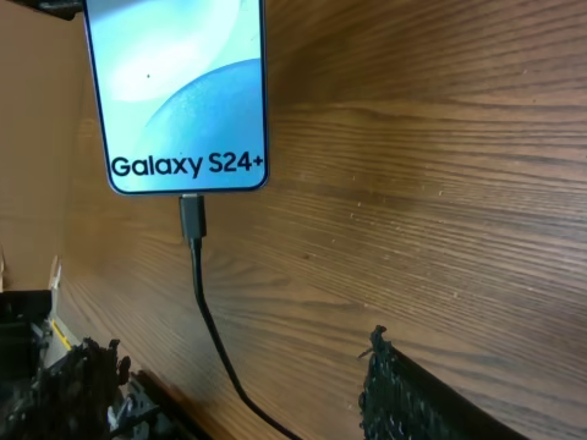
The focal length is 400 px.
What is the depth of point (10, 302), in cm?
301.1
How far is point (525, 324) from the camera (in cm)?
23.4
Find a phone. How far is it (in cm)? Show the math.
Location: (176, 48)
Edges: (97, 97), (264, 92)
Size in the image = sqrt((264 - 97)^2 + (97 - 92)^2) = 167 px
True size ≈ 7.3 cm
Depth = focal length * true size / size in the image = 400 * 7.3 / 167 = 17.5 cm
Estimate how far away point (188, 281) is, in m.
0.50
